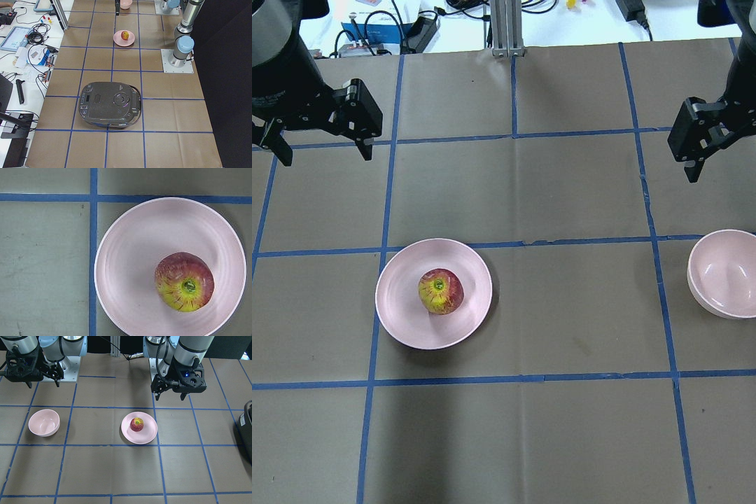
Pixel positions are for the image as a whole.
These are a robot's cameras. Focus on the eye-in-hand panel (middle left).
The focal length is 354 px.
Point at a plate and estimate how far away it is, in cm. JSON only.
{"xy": [125, 263], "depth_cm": 48.5}
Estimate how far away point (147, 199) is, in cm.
48.1
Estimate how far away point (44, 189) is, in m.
0.48
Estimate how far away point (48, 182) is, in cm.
47.7
